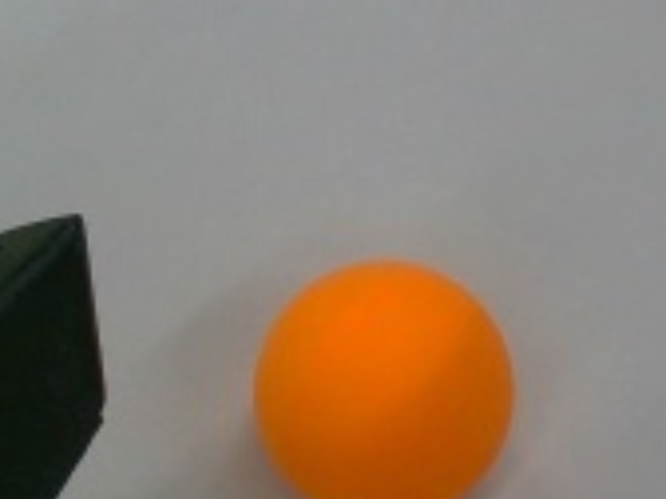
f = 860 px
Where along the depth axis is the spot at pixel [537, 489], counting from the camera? approximately 150 mm
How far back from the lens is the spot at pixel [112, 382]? approximately 152 mm
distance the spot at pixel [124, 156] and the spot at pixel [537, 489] approximately 102 mm
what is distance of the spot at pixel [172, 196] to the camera approximately 172 mm
